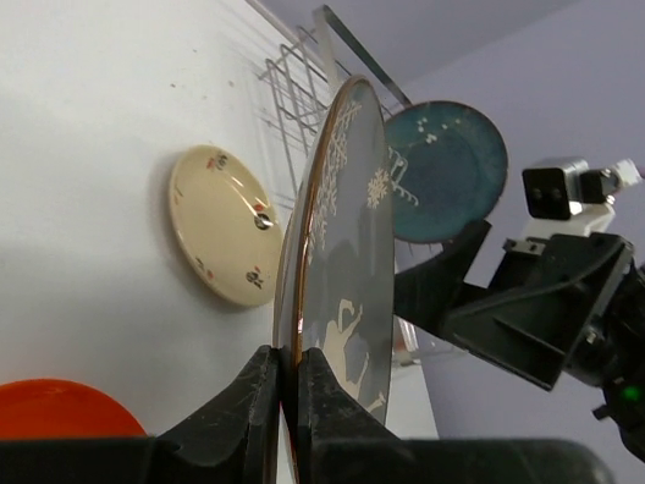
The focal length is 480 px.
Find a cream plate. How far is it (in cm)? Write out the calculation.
Location: (222, 226)
Opposite edges: (188, 149), (265, 303)
Apparent size = √((265 - 188)² + (303 - 149)²) = 172 px
Physical size ≈ 15.1 cm
Depth = focal length · physical size / apparent size = 480 · 15.1 / 172 = 42.1 cm
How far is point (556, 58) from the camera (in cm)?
79.0
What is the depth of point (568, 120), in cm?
77.6
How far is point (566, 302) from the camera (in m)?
0.273
